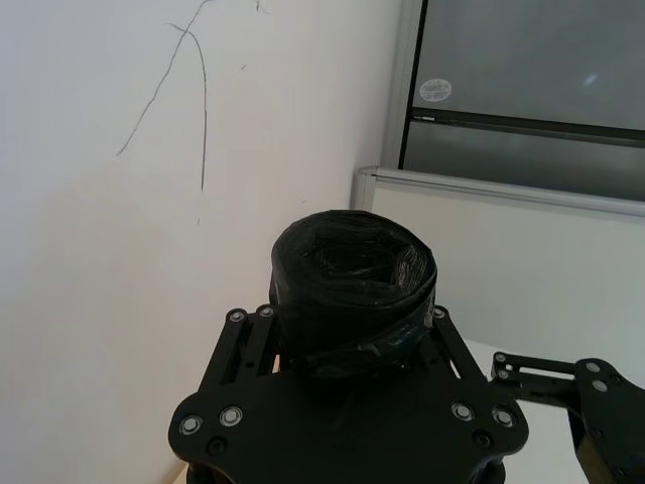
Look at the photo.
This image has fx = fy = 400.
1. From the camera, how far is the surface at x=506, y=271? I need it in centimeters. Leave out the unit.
86.0
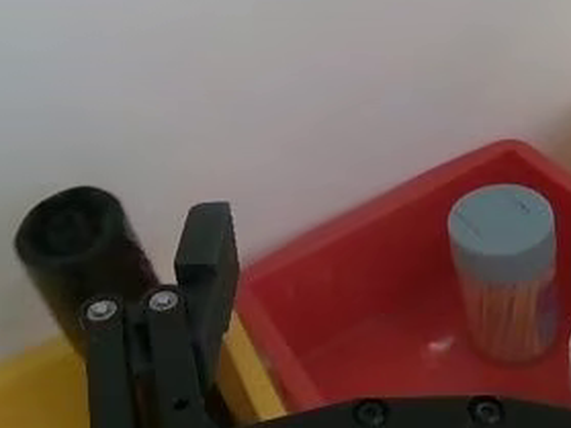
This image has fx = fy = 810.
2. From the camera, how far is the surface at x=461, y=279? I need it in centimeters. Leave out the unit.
39.4
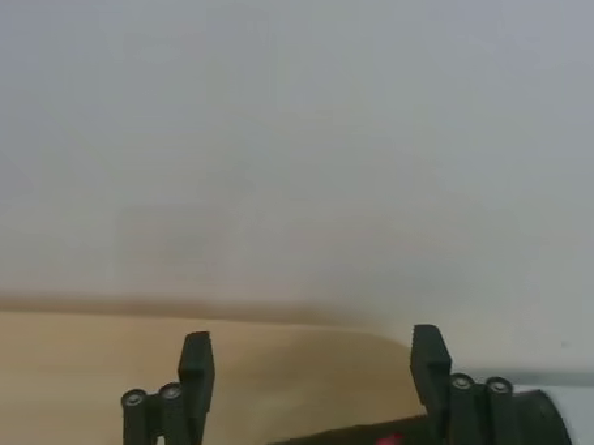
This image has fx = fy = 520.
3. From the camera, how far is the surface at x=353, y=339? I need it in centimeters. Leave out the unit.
29.5
